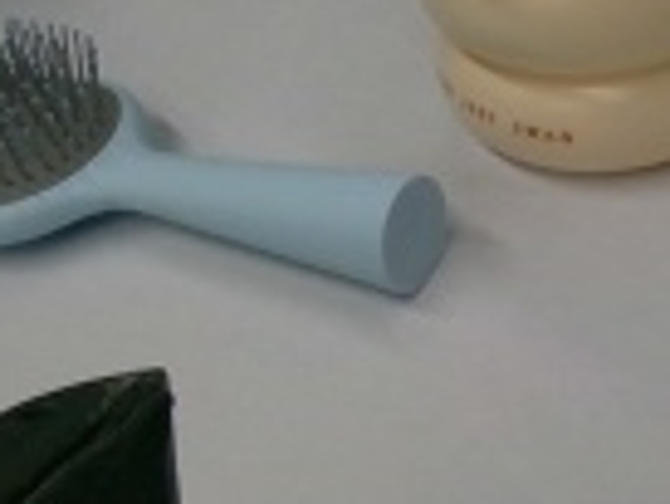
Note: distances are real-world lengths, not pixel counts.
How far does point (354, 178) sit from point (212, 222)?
49 mm

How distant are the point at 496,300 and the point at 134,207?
11.4 cm

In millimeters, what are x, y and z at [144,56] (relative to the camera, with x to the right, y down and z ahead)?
(-65, -70, 414)

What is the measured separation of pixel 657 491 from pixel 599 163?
101 millimetres

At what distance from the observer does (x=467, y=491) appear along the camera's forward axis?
0.765 feet

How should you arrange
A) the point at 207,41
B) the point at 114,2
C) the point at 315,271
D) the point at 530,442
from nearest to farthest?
the point at 530,442
the point at 315,271
the point at 207,41
the point at 114,2

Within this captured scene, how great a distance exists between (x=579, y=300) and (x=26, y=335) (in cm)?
15.3

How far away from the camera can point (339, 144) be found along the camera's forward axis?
1.116ft

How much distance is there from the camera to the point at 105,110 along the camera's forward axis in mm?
349

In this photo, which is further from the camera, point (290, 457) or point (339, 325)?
point (339, 325)

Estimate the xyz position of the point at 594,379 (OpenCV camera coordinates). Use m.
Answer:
(0.060, 0.030, 0.243)

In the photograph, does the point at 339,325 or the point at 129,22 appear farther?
the point at 129,22

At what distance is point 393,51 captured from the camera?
0.370 m

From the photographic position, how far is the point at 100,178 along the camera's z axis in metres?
0.329

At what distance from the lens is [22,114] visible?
349 mm

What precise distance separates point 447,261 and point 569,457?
0.075m

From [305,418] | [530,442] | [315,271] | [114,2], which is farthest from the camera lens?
[114,2]

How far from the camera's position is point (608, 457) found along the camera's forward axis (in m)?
0.227

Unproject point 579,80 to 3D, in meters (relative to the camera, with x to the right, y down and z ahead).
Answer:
(0.063, -0.045, 0.272)

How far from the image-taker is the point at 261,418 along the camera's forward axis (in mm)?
269

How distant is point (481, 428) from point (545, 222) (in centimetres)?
6.9

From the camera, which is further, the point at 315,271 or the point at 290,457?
the point at 315,271

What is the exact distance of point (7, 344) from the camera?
0.317 metres
